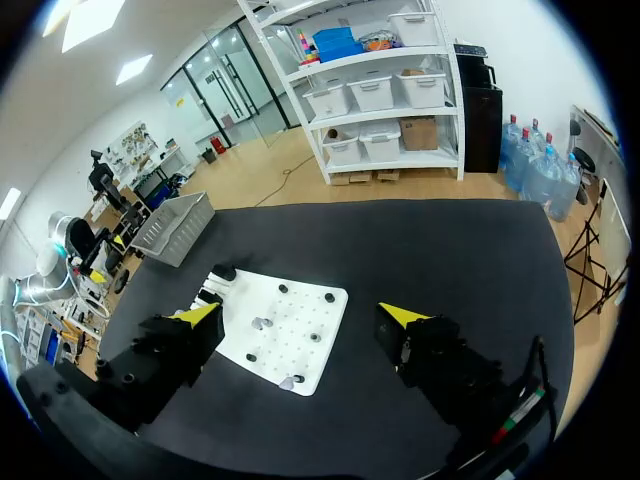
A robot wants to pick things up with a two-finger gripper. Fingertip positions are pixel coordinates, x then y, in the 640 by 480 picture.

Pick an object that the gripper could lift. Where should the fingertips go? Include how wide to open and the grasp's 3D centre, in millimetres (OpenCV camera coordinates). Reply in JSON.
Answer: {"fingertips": [[253, 334], [276, 314]], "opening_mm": 48, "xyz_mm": [-63, 136, 289]}

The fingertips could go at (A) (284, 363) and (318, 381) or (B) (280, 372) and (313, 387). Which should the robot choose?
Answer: B

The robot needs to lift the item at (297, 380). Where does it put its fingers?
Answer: [[282, 378], [308, 386]]

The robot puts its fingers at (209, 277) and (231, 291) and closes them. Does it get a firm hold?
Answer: No

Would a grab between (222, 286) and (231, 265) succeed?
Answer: Yes

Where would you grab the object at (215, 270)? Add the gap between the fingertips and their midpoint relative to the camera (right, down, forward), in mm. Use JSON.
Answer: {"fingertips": [[222, 291], [233, 260]], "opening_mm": 74, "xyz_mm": [-155, 83, 391]}

